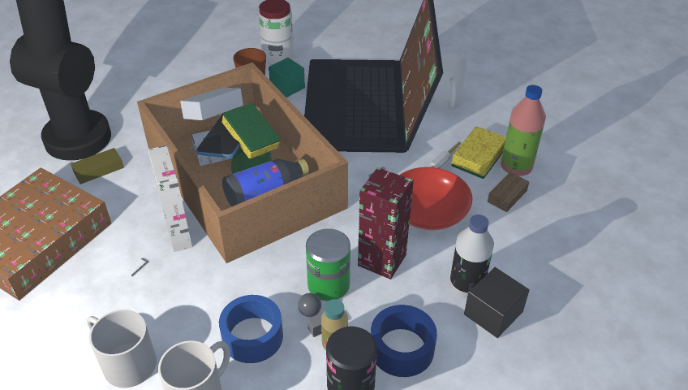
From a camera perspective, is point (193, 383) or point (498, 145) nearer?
point (193, 383)

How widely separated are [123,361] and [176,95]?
60.3 cm

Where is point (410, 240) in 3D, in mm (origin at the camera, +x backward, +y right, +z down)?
(-1320, 123, 84)

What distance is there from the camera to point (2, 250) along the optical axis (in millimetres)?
1218

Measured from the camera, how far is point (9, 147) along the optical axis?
4.934 ft

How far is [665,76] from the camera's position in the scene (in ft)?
5.564

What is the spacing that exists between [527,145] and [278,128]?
515mm

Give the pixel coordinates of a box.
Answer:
(496, 301)

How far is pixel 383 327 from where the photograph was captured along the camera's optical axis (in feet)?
3.769

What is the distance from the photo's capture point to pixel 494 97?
1.634 meters

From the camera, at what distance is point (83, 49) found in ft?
4.496

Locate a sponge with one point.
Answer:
(251,130)

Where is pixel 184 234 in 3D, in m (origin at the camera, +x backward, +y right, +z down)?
(-1.275, -0.287, 0.071)

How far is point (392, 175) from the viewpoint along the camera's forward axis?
1.167 metres

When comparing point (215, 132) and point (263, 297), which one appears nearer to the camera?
point (263, 297)

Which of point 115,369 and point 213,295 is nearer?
point 115,369

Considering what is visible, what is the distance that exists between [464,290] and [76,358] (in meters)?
0.646

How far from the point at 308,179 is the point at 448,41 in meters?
0.731

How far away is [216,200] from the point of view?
4.555 ft
